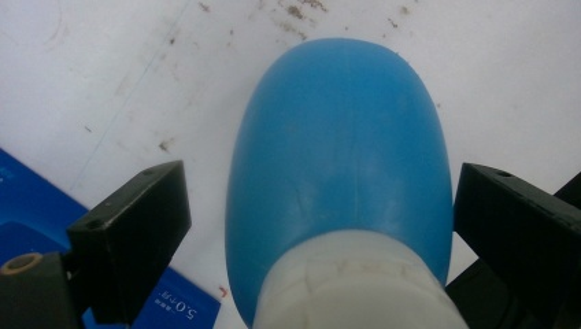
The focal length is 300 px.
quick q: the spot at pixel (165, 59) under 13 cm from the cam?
No.
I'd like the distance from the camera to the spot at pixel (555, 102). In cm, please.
Approximately 21.0 cm.
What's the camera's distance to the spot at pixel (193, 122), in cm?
Approximately 21.9 cm.
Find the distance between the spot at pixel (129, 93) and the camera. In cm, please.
Approximately 21.4 cm.
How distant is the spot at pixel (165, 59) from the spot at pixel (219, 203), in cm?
Approximately 11.3 cm.
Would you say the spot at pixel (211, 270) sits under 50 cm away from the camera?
Yes.
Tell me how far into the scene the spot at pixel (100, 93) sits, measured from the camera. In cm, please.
Approximately 21.5 cm.
